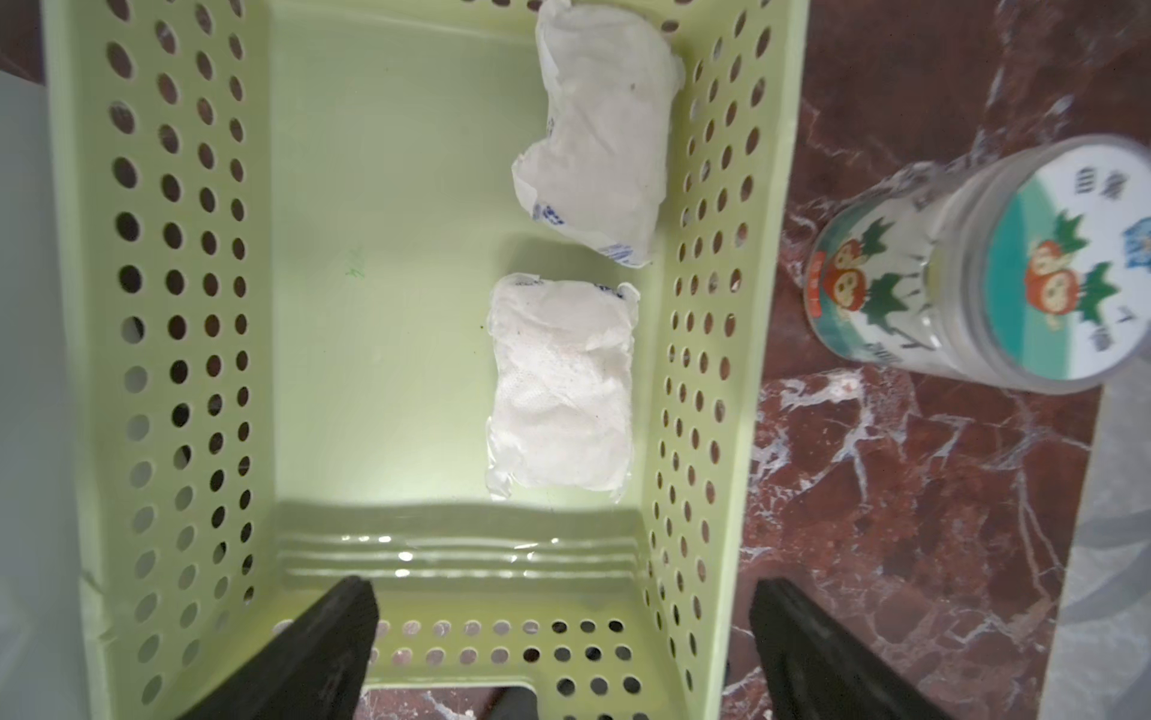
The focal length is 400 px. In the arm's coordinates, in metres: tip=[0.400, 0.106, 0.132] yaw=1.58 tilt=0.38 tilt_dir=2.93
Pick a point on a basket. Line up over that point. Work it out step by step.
Basket: pixel (297, 226)
Spot straight below the gripper: (548, 462)
Gap right in the picture ≈ -0.117 m
Gap up in the picture ≈ 0.100 m
Picture right, in the arm's axes = (cos(yaw), sin(yaw)) = (cos(1.58), sin(1.58)) = (-0.009, 1.000)
Picture up, in the arm's axes = (-sin(yaw), cos(yaw)) = (-1.000, -0.009)
Move = gap right × picture right + gap up × picture up = -0.117 × (-0.009, 1.000) + 0.100 × (-1.000, -0.009) = (-0.099, -0.118) m
Goal = tip + move = (0.400, 0.106) + (-0.099, -0.118) = (0.301, -0.012) m
Distance to move = √((-0.099)² + (-0.118)²) = 0.154 m
Lined up before moving (within 0.02 m)? 0.154 ≥ 0.02, so no
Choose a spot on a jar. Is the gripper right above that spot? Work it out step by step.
Jar: pixel (985, 276)
Spot straight below the gripper: (548, 462)
Gap right in the picture ≈ 0.148 m
Gap up in the picture ≈ 0.075 m
Picture right, in the arm's axes = (cos(yaw), sin(yaw)) = (cos(1.58), sin(1.58)) = (-0.009, 1.000)
Picture up, in the arm's axes = (-sin(yaw), cos(yaw)) = (-1.000, -0.009)
Move = gap right × picture right + gap up × picture up = 0.148 × (-0.009, 1.000) + 0.075 × (-1.000, -0.009) = (-0.076, 0.147) m
Goal = tip + move = (0.400, 0.106) + (-0.076, 0.147) = (0.324, 0.253) m
Distance to move = √((-0.076)² + 0.147²) = 0.165 m
Lined up (within 0.02 m)? 0.165 ≥ 0.02, so no
